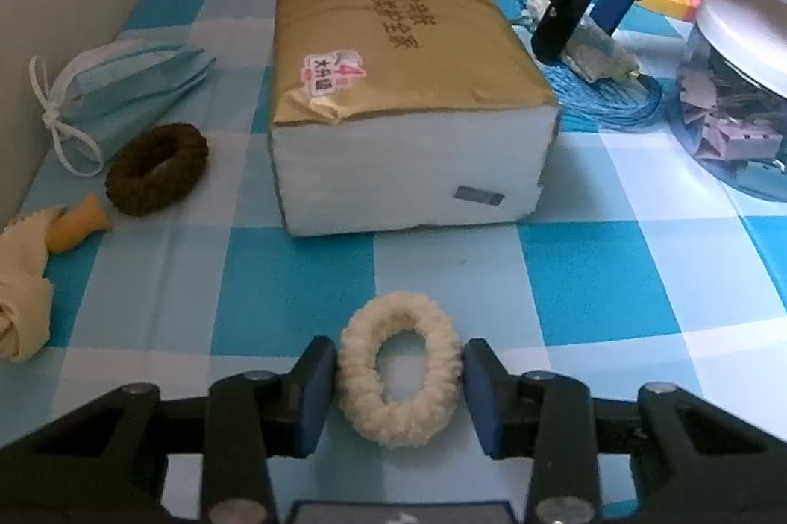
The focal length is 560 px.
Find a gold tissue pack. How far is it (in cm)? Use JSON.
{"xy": [400, 92], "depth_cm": 17.2}
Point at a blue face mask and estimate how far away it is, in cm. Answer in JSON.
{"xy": [124, 92], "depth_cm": 23.3}
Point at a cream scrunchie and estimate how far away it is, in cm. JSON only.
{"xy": [400, 379], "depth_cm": 16.7}
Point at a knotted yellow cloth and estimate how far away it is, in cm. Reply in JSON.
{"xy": [9, 300], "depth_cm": 15.3}
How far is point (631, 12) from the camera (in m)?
0.37
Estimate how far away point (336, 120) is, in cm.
16.7
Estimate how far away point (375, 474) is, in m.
0.15
